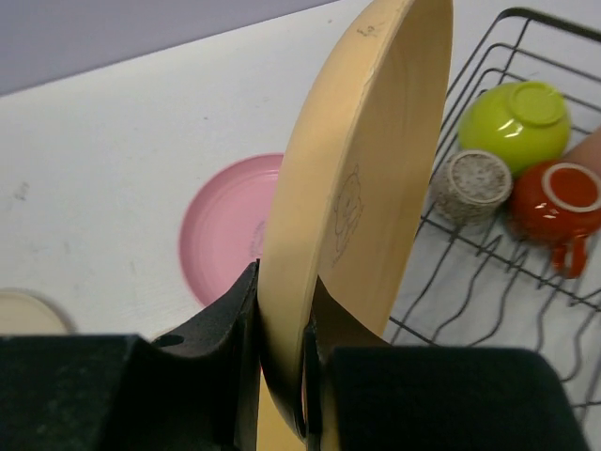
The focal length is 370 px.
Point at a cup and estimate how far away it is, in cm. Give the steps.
Pixel: (472, 183)
Endpoints: (444, 216), (497, 156)
Apparent size = √((497 − 444)² + (216 − 156)²) = 80 px
Physical size ≈ 7.5 cm
Distance = focal length × physical size / apparent size = 370 × 7.5 / 80 = 34.7 cm
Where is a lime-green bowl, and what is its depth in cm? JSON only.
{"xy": [518, 121], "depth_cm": 35.2}
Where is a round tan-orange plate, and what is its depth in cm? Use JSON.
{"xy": [351, 188], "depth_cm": 18.0}
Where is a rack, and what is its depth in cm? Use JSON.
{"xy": [479, 287], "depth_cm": 36.7}
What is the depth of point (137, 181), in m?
0.45
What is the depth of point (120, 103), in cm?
50.1
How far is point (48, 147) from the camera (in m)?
0.48
